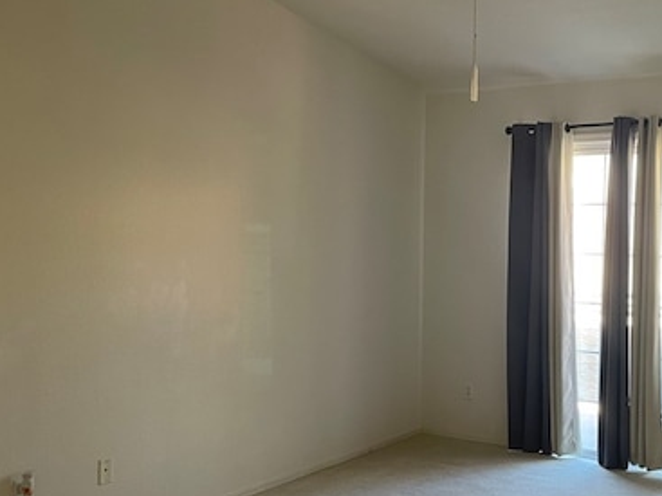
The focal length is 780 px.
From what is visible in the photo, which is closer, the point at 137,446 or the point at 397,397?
the point at 137,446

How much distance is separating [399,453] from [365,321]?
0.90 metres

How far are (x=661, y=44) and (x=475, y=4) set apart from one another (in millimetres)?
1153

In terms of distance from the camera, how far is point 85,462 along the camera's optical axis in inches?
132

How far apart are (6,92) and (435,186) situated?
324 centimetres

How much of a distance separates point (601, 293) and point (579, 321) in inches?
11.5

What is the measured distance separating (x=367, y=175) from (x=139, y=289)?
1998 mm

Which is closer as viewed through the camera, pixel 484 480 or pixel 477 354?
pixel 484 480

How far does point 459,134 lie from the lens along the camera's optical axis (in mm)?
5547

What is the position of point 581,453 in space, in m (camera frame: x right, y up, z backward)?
(1.66, -1.36, -4.98)

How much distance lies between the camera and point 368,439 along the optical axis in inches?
203

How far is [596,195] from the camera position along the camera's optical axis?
4.98 m

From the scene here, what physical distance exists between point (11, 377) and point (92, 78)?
1.25m

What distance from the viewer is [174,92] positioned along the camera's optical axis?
3744mm

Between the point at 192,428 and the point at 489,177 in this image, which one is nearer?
the point at 192,428

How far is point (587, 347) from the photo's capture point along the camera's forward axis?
16.5ft

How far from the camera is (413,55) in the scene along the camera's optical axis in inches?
193

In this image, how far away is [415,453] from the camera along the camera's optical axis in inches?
200

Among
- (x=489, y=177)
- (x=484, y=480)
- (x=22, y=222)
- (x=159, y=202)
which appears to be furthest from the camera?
(x=489, y=177)

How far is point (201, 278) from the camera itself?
3875 mm

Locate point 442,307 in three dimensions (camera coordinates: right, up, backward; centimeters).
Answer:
(82, -43, -562)

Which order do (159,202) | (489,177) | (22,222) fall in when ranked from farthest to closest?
(489,177), (159,202), (22,222)

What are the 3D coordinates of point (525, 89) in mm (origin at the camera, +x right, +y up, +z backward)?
(1337, 1088, -5277)
